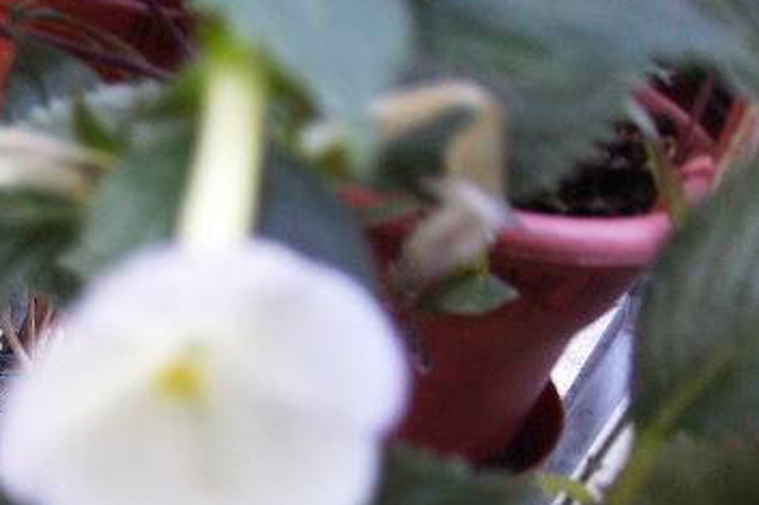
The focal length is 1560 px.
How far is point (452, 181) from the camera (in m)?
0.162
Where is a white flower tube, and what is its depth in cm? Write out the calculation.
Location: (205, 422)
Edge pixels: (16, 499), (394, 336)
Apparent span = √((394 − 16)² + (499 − 336)²) = 412 px
Physical span ≈ 3.7 cm
Depth = focal length × physical span / apparent span = 1560 × 3.7 / 412 = 14.0 cm
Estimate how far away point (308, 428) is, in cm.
14.0
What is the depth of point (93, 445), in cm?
14.2
